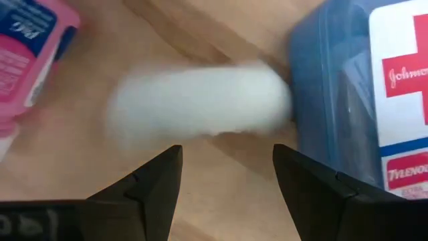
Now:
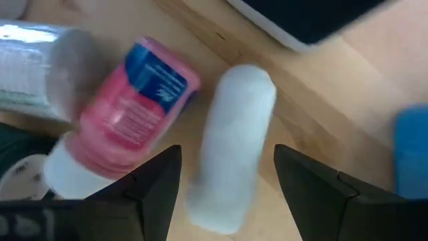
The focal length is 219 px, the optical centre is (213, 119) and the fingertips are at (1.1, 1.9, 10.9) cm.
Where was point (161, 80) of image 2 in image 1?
[13, 10]
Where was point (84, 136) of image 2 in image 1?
out of view
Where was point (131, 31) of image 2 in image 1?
out of view
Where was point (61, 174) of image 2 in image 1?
out of view
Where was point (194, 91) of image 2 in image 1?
[70, 26]
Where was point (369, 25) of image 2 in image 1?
out of view
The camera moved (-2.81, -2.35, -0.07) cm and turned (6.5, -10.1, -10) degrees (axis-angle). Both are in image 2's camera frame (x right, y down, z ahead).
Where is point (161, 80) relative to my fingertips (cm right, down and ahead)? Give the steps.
In image 1: (13, 10)
Lens distortion: small
Corrected for the turn = (13, 10) rotated by (-6.5, 10.1, 10) degrees = (97, 26)
Shift in x = 97 - 161 = -64 px
Pixels from centre = 97 - 213 = -116 px
Depth = (focal length * move right - pixels from centre * move ahead) / shift = (219 * (-2.81) - (-116) * (-0.07)) / (-64) = (-615.39 - 8.12) / (-64) = -623.51 / (-64) = 9.7 cm
Right of the camera = (x - centre x) * depth / focal length = (161 - 213) * 9.7 / 219 = -2.3 cm
Down from the camera = (y - centre y) * depth / focal length = (80 - 119) * 9.7 / 219 = -1.7 cm
Offset = (right, down, depth) - fingertips = (-2.3, -1.7, 9.7) - (1.1, 1.9, 10.9) = (-3.4, -3.6, -1.2) cm
Between the fingers? no
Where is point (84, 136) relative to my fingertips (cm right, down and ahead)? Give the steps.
In image 1: out of view, so can't triangulate
Depth: about 9.8 cm
Right of the camera = (x - centre x) * depth / focal length = (84 - 213) * 9.8 / 219 = -5.8 cm
Down from the camera = (y - centre y) * depth / focal length = (136 - 119) * 9.8 / 219 = 0.8 cm
Offset = (right, down, depth) - fingertips = (-5.8, 0.8, 9.8) - (1.1, 1.9, 10.9) = (-6.9, -1.1, -1.1) cm
Between the fingers? no
